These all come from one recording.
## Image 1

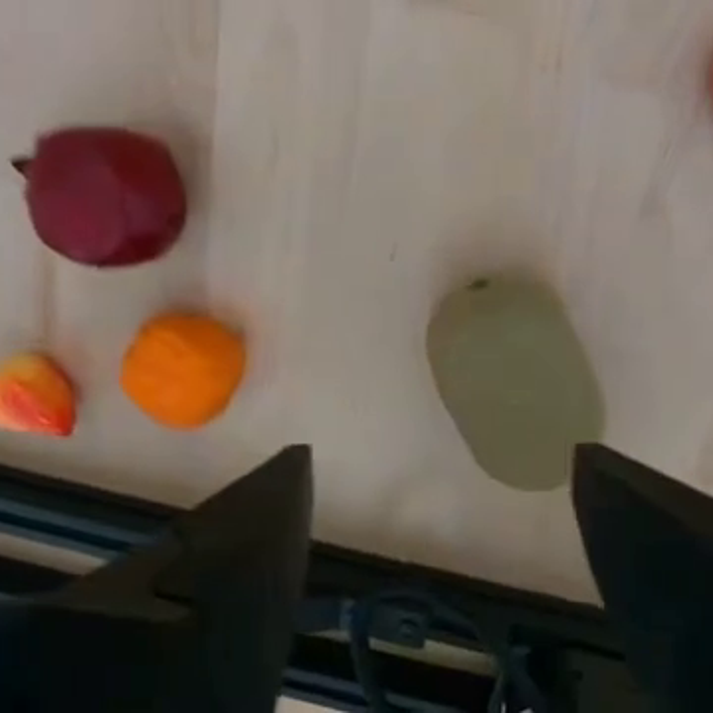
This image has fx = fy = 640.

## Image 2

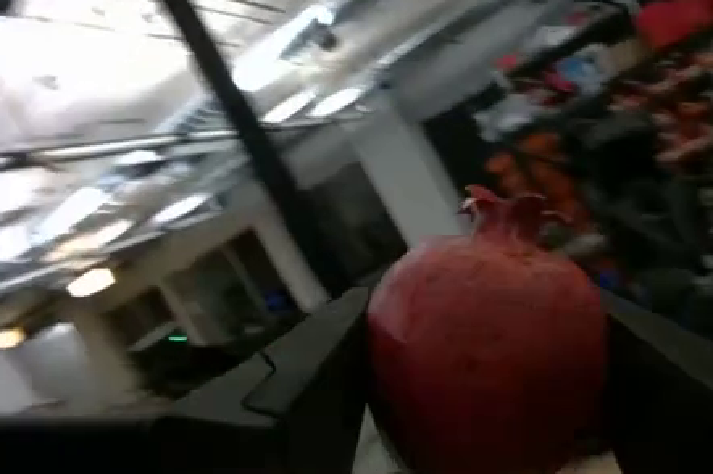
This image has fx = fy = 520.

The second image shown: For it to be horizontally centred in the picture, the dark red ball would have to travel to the left.
